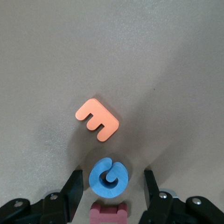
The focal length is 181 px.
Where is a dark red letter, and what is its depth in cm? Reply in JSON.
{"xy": [108, 213], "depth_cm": 15.0}
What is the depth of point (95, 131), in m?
0.147
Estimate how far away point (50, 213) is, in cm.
9.3
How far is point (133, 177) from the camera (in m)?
0.153
